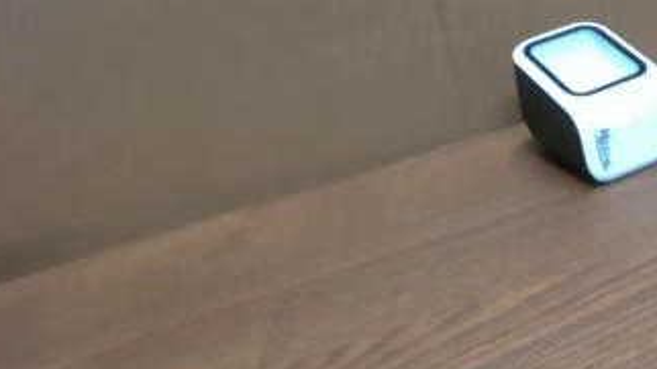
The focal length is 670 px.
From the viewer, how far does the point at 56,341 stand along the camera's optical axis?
1.718 ft

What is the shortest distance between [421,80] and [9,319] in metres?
0.405

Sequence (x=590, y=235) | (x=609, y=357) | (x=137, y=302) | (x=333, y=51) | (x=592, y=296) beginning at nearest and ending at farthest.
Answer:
(x=609, y=357) → (x=592, y=296) → (x=590, y=235) → (x=137, y=302) → (x=333, y=51)

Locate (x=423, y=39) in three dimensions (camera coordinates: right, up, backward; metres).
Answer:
(0.087, 0.130, -0.604)

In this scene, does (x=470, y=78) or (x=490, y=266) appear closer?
(x=490, y=266)

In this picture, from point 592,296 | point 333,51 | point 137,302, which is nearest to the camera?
point 592,296

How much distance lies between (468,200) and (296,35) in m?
0.211

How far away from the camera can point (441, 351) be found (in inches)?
14.57

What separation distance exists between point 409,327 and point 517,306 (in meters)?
0.067

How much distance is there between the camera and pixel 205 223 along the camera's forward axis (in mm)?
638

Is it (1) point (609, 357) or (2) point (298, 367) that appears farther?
(2) point (298, 367)

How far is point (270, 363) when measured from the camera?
41.3 centimetres

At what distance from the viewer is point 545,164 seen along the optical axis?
0.537 metres

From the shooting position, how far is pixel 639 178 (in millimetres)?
471

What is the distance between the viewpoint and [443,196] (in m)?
0.541

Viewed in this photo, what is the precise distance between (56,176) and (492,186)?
1.286 feet

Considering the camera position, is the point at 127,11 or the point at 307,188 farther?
the point at 307,188

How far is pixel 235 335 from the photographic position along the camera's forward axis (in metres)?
0.454

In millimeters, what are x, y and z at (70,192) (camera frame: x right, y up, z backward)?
(-232, -9, -649)

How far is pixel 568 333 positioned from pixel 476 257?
0.107 meters

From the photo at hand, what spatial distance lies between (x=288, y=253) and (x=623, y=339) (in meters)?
0.278

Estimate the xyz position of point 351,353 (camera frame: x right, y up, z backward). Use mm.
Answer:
(15, -102, -395)

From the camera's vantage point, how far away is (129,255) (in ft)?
2.042
